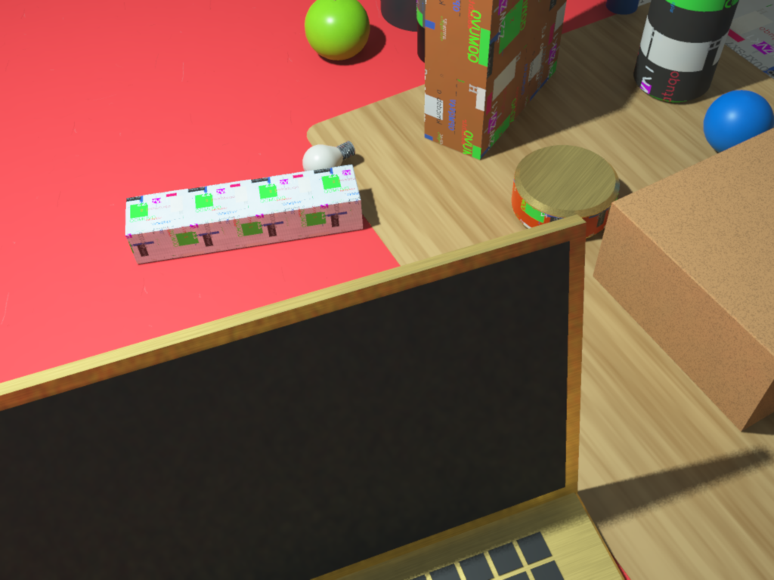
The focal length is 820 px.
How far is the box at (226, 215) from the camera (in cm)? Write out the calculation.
Physical size ~ 18.5 cm
Endpoints: (125, 231), (359, 196)
Apparent size = sqrt((359 - 125)**2 + (231 - 196)**2) = 237 px
Depth = focal length * physical size / apparent size = 820 * 18.5 / 237 = 64.0 cm
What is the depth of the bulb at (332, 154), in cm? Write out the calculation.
Physical size ~ 4.8 cm
Endpoints: (303, 159), (355, 151)
Apparent size = sqrt((355 - 303)**2 + (159 - 151)**2) = 53 px
Depth = focal length * physical size / apparent size = 820 * 4.8 / 53 = 74.3 cm
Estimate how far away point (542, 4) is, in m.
0.699
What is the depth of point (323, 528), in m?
0.458
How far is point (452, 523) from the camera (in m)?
0.493
